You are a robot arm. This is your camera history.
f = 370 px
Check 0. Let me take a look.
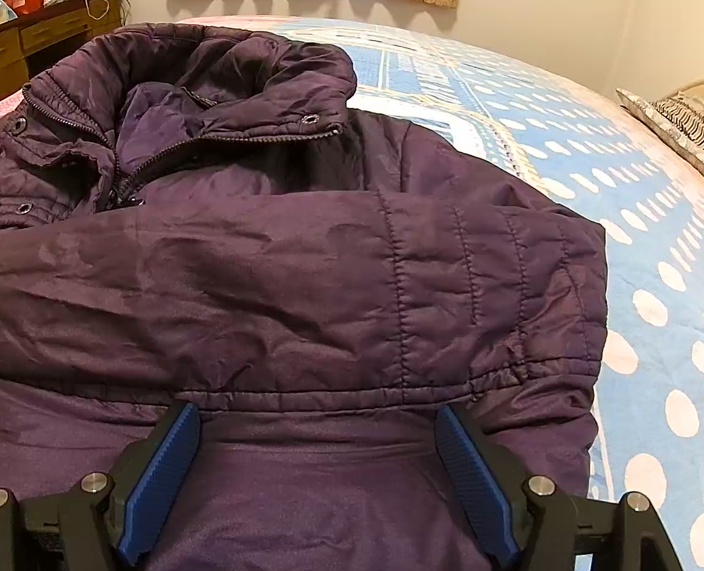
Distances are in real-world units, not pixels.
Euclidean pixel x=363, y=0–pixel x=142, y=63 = 173.8 centimetres.
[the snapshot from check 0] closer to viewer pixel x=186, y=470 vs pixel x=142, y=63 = Pixel x=186, y=470.
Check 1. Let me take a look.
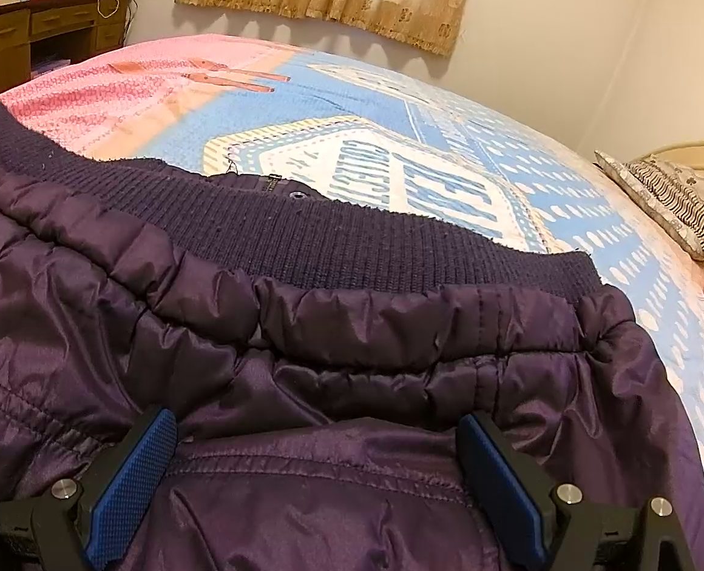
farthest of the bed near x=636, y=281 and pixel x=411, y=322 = The bed near x=636, y=281.
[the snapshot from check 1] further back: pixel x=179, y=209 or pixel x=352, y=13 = Pixel x=352, y=13.
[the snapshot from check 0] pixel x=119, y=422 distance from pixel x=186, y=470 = 2.9 centimetres.
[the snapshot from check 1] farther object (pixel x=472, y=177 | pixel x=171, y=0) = Pixel x=171, y=0.
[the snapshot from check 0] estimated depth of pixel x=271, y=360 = 10.1 centimetres.
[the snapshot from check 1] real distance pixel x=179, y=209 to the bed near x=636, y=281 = 50.5 centimetres.
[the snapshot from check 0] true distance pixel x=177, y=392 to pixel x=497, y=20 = 206.5 centimetres.
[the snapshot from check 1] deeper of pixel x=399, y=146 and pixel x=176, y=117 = Pixel x=399, y=146.
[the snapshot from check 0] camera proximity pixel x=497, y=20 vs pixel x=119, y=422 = Pixel x=119, y=422.
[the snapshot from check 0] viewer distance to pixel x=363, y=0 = 144.8 centimetres.
